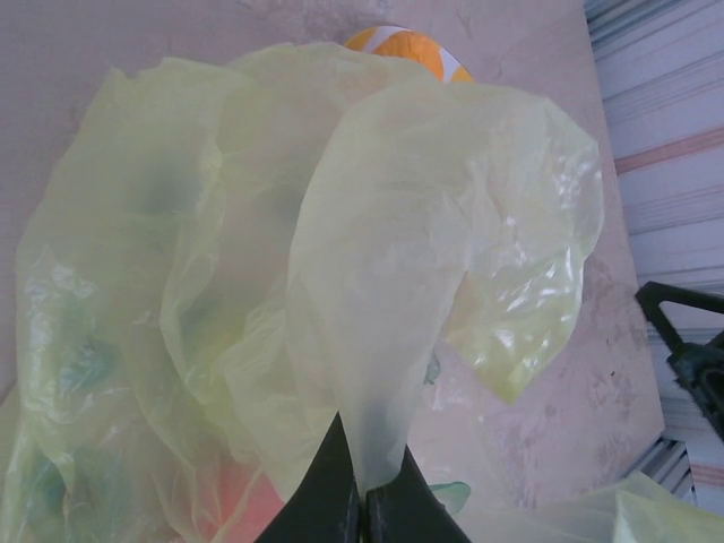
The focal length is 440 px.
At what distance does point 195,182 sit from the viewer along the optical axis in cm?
27.7

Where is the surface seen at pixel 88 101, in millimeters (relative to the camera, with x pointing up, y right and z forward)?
(94, -151, 245)

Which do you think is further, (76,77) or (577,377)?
(577,377)

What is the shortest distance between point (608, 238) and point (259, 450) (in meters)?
0.596

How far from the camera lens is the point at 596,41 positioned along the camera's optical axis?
75.2cm

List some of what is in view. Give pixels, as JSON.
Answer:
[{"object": "bag", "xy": [373, 283]}]

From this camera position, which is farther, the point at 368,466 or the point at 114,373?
the point at 114,373

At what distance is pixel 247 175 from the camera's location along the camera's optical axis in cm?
29.5

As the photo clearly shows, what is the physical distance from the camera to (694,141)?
0.668m

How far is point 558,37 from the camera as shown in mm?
638

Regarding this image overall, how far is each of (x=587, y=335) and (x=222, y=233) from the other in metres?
0.487

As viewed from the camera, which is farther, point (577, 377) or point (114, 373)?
point (577, 377)

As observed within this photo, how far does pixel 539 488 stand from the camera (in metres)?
0.453

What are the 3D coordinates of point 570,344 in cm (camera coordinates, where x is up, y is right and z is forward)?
(-9.2, 26.0, 53.4)

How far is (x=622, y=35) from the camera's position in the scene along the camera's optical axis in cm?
72.6

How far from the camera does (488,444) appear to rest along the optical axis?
0.414 meters

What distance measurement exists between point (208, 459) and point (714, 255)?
0.760 meters

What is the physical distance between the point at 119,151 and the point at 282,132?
103 mm
